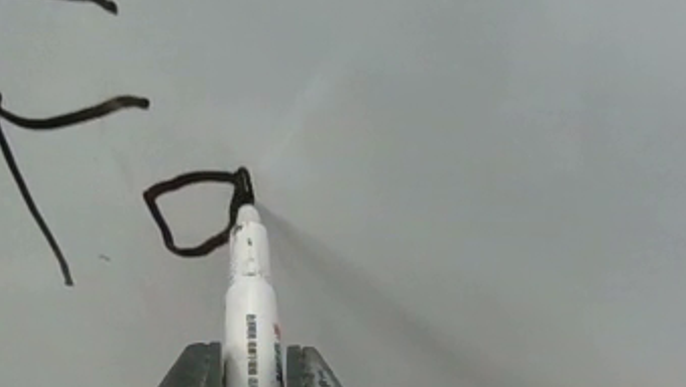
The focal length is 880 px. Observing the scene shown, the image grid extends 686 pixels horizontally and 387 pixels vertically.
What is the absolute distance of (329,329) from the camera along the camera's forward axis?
204 mm

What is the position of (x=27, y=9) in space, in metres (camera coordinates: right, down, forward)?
(-0.061, -0.035, 0.165)

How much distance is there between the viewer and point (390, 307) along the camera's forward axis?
199mm

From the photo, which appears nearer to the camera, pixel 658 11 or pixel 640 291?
pixel 658 11

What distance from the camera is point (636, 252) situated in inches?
7.22

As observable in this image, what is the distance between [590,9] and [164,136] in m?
0.085

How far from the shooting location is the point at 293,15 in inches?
6.30

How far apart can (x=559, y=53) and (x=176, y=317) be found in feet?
0.355

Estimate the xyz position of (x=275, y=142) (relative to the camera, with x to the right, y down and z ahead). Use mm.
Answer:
(-14, -10, 177)

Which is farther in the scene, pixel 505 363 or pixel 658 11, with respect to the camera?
pixel 505 363

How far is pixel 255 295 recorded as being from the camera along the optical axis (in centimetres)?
15.3

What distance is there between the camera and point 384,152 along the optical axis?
0.176m

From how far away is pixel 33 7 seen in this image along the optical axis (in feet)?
0.539

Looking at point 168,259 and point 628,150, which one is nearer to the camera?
point 628,150

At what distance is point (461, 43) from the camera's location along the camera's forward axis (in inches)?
6.30

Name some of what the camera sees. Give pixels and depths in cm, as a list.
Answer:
- white marker (251, 327): 14.5 cm
- board (648, 25): 15.5 cm

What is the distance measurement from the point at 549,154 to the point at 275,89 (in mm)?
54

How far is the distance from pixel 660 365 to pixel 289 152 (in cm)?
9.6
